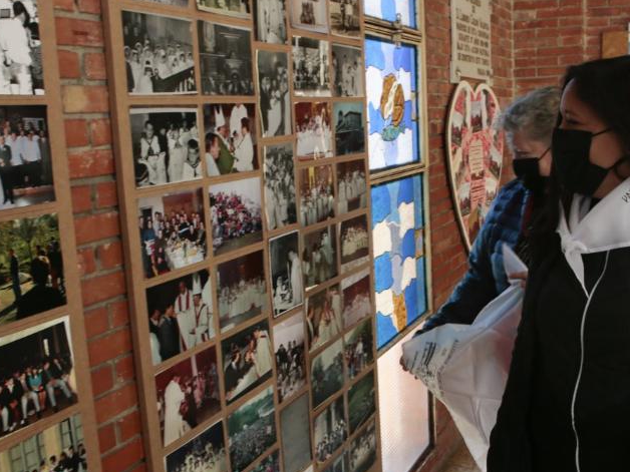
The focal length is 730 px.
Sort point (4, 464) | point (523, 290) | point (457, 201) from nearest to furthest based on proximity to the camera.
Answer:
point (4, 464) < point (523, 290) < point (457, 201)

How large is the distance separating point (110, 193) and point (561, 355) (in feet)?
3.46

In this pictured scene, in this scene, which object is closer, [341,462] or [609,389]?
[609,389]

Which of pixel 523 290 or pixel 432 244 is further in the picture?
pixel 432 244

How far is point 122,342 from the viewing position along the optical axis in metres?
1.62

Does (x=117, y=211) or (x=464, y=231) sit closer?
(x=117, y=211)

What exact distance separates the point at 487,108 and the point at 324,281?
243 centimetres

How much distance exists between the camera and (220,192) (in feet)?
6.05

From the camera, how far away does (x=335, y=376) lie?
2483 millimetres

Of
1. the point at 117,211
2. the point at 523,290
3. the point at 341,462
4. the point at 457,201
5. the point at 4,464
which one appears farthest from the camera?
the point at 457,201

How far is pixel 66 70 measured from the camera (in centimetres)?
148

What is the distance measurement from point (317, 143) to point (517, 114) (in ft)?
2.16

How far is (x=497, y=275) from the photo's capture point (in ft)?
7.45

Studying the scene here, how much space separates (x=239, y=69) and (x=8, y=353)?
0.93 m

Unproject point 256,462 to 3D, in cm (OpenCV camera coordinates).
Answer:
(-16, 63, 203)

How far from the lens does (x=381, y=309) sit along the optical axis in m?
3.19

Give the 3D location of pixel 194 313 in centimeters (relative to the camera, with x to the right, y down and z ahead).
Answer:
(-29, 19, 177)

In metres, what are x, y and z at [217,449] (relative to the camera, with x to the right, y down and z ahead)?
(-0.25, 0.54, 1.87)

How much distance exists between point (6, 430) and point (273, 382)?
886 millimetres

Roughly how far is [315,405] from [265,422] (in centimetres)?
32

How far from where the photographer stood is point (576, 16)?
536 centimetres

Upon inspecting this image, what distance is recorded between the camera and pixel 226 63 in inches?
72.7

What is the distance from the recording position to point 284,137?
83.2 inches
